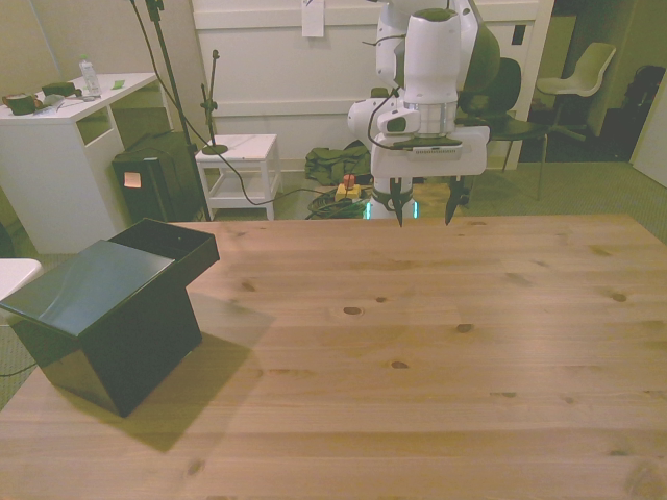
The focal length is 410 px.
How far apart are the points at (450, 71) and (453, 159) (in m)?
0.144
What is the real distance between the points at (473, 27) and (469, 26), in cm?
1.0
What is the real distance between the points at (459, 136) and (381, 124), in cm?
13.1
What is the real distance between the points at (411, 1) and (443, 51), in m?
0.276
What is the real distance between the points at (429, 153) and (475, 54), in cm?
17.5
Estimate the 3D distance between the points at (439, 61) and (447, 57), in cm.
1.3
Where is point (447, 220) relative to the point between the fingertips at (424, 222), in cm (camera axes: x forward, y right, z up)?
-1.4, 3.9, 0.3
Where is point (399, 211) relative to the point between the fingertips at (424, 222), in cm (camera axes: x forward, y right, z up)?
-2.0, -5.0, 1.8
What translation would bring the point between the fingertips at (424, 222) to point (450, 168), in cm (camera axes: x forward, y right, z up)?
-6.8, 3.0, 8.8
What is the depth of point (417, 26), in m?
0.601
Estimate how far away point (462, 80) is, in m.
0.699
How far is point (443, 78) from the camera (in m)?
0.615
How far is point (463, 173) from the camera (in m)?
0.705
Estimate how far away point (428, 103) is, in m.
0.631
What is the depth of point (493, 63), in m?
0.683
